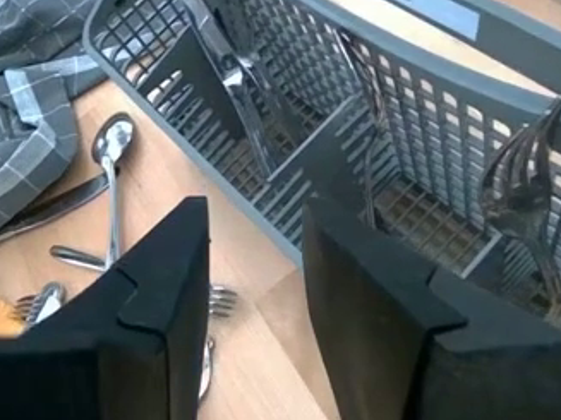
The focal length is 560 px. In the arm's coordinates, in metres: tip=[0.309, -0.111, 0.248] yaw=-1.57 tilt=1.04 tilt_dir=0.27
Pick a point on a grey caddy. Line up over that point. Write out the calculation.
Grey caddy: pixel (410, 120)
Going straight down, the gripper lands at: (423, 415)
Gap right in the image ~ 0.032 m (as if seen from straight overhead; perspective puts the point's pixel left of the landing spot)
Gap up in the image ~ 0.107 m
Image right, in the arm's axes = (cos(yaw), sin(yaw)) = (cos(-1.57), sin(-1.57)) = (0.001, -1.000)
Image up, in the arm's axes = (-sin(yaw), cos(yaw)) = (1.000, 0.001)
Move = gap right * image right + gap up * image up = 0.032 * (0.001, -1.000) + 0.107 * (1.000, 0.001) = (0.107, -0.032) m
Goal = tip + move = (0.309, -0.111) + (0.107, -0.032) = (0.416, -0.143) m
Distance to move = sqrt(0.107**2 + (-0.032)**2) = 0.112 m
Already lined up (within 0.02 m)? 0.112 >= 0.02, so no
